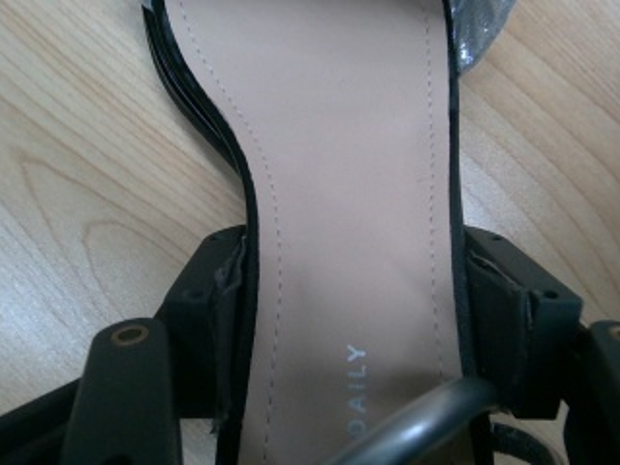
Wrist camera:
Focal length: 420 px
At what distance from the camera does pixel (59, 93) appear? [metres] 0.128 m
At what distance from the camera does pixel (95, 309) appear? [metres] 0.125 m
At what distance from the camera does pixel (562, 161) appear? [metres] 0.130 m
At what distance from the camera does pixel (390, 227) appear? [metres] 0.083 m
